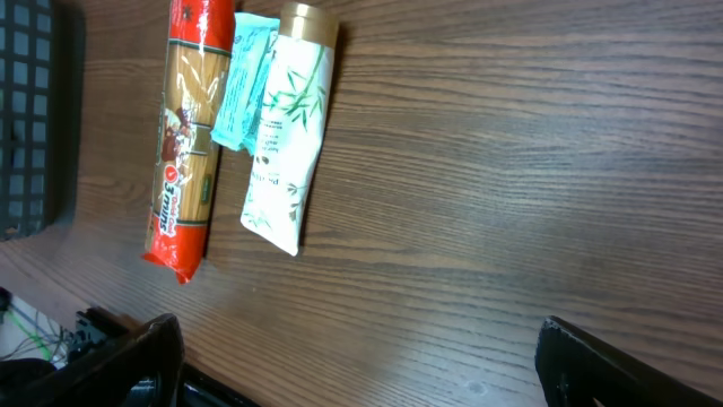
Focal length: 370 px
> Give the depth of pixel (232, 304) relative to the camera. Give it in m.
0.403 m
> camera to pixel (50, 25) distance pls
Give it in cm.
48.7 cm
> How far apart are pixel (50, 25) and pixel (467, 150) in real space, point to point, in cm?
57.4 cm
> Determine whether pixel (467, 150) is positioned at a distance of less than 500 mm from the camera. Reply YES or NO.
YES
